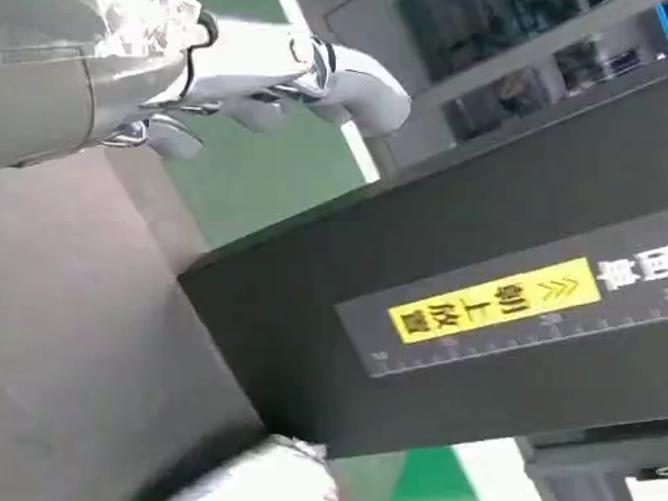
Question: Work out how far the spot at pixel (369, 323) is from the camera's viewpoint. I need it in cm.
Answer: 27.6 cm.

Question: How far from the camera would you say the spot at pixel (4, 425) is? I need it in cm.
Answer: 20.2 cm.

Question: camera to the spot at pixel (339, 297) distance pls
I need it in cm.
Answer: 27.6 cm.

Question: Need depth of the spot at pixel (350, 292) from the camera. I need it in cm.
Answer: 27.3 cm.

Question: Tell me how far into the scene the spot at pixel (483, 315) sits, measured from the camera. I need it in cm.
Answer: 25.4 cm.

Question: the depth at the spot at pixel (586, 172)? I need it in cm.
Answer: 21.7 cm.

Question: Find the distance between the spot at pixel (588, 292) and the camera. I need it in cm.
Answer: 23.5 cm.

